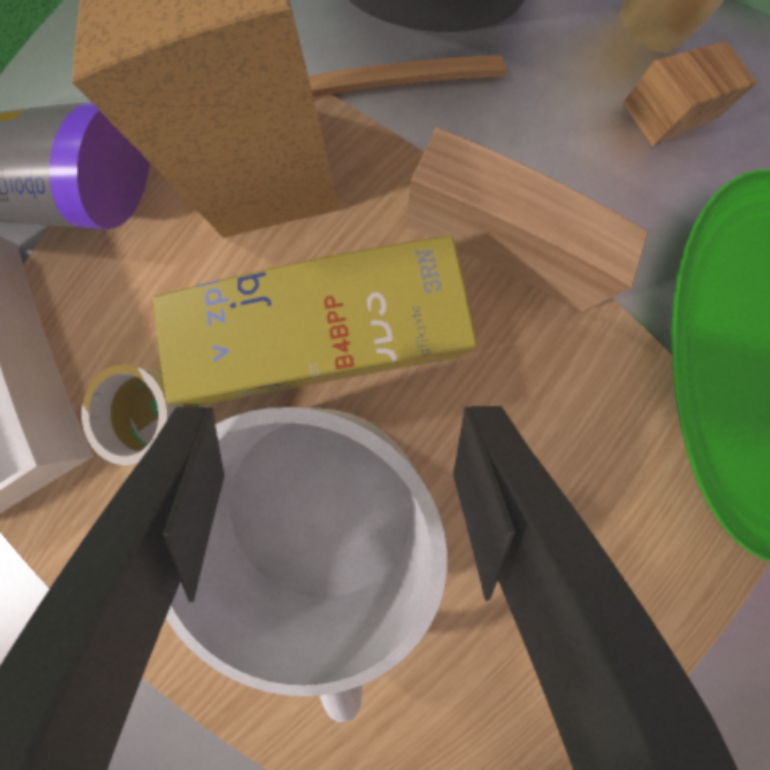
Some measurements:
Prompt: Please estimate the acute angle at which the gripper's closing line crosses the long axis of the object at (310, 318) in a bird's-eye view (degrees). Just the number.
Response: 10

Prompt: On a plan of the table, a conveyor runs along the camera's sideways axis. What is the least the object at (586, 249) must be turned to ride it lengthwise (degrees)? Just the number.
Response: 25

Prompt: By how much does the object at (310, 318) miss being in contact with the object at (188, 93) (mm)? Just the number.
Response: 33

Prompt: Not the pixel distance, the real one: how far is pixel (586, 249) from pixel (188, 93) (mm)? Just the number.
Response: 135

